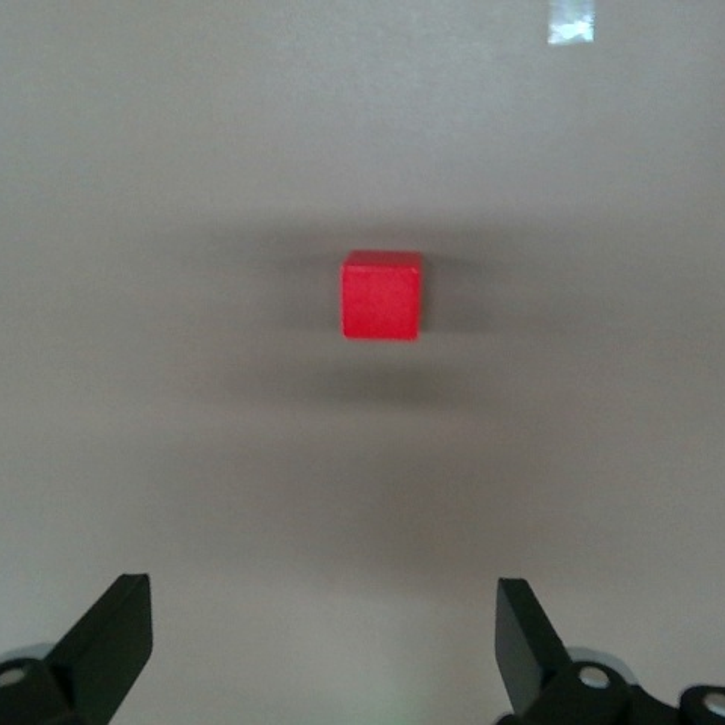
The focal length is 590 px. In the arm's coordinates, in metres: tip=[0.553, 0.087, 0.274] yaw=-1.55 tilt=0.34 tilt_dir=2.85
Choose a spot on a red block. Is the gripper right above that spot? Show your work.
Red block: at (379, 280)
Where the gripper would land: (384, 323)
Offset right in the image ≈ -0.003 m
Offset up in the image ≈ 0.028 m
Image right, in the arm's axes = (cos(yaw), sin(yaw)) = (cos(-1.55), sin(-1.55)) = (0.021, -1.000)
Image up, in the arm's axes = (-sin(yaw), cos(yaw)) = (1.000, 0.021)
Move = offset right × image right + offset up × image up = -0.003 × (0.021, -1.000) + 0.028 × (1.000, 0.021) = (0.028, 0.004) m
Goal = tip + move = (0.553, 0.087) + (0.028, 0.004) = (0.581, 0.091) m
Distance to move = √(0.028² + 0.004²) = 0.028 m
Lined up (within 0.02 m)? 0.028 ≥ 0.02, so no
